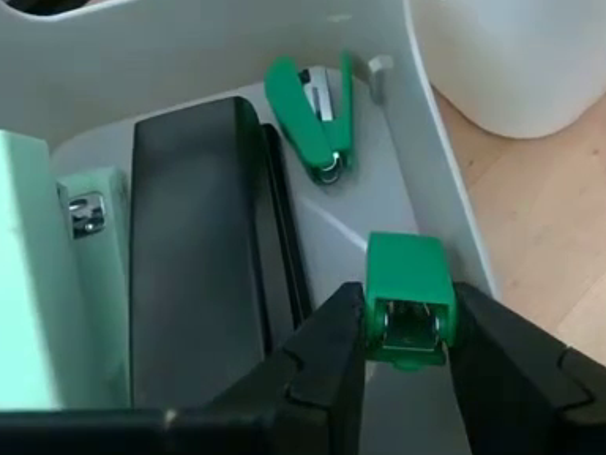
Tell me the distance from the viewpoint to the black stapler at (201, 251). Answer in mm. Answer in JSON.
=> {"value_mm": 113}
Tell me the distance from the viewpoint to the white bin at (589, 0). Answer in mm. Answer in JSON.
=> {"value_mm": 86}
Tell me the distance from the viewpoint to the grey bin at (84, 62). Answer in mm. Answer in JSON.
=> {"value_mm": 148}
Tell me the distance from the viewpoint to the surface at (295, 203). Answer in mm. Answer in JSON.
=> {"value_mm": 163}
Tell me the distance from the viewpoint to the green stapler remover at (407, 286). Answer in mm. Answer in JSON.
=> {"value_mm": 98}
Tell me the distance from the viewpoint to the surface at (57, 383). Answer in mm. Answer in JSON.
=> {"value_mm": 113}
